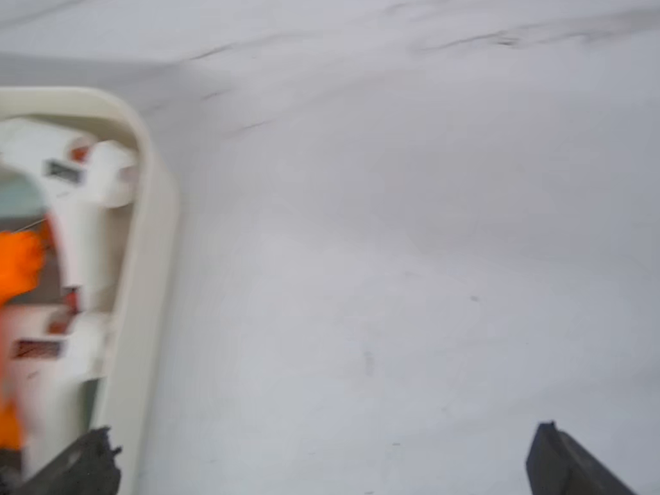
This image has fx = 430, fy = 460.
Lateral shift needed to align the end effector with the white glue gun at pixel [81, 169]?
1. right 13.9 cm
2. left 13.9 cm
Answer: 2. left 13.9 cm
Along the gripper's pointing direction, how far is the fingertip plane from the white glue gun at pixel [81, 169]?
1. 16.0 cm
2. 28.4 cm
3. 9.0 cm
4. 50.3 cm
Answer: 1. 16.0 cm
